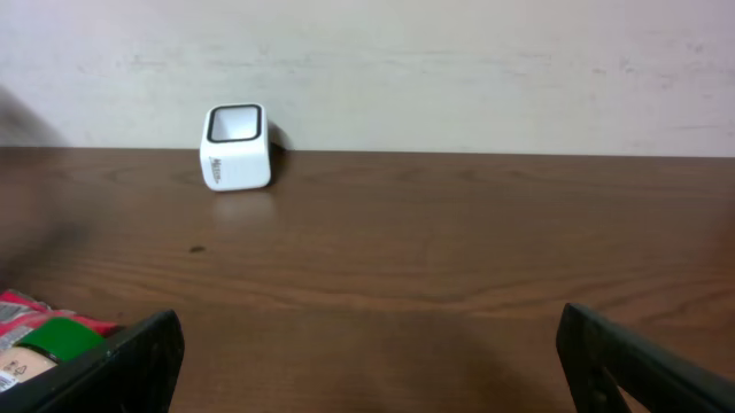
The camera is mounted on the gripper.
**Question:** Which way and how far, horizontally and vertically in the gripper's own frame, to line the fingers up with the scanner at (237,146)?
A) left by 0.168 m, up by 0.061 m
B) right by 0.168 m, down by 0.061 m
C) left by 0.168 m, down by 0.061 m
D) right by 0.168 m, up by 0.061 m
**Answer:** C

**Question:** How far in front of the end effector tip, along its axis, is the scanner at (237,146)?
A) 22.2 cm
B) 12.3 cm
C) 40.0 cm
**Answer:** C

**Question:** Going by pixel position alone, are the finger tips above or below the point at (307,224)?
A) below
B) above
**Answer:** A

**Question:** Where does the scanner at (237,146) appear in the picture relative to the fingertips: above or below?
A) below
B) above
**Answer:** B

